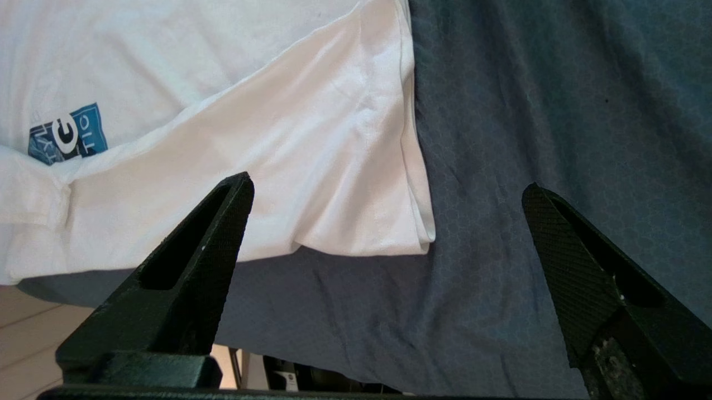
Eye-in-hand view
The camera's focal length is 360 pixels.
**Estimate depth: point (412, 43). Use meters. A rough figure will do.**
0.22 m

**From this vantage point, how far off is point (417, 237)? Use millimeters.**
231 mm

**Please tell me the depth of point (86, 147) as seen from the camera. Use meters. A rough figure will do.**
0.38 m

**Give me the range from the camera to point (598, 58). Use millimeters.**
186 mm

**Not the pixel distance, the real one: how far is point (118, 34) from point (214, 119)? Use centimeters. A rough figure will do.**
14 cm

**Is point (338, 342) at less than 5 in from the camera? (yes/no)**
No

